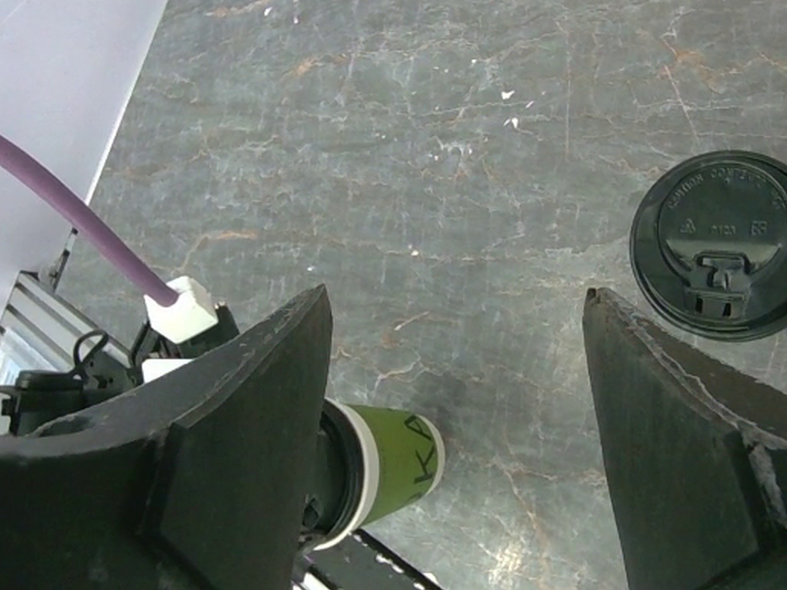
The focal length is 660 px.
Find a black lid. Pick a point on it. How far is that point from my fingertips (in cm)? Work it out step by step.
Where the fingertips would meet: pixel (455, 301), depth ≈ 15.0 cm
Black lid: pixel (734, 233), depth ≈ 30.0 cm
Ahead = object depth - fingertip depth = 30.0 - 15.0 = 15.0 cm
Right of the fingertips ≈ 12.5 cm
Down from the fingertips ≈ -1.4 cm
Straight-line distance = √(ahead² + right² + down²) = √(15.0² + 12.5² + (-1.4)²) = 19.6 cm
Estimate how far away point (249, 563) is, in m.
0.09
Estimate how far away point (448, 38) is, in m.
0.56
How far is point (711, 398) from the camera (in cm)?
8.4
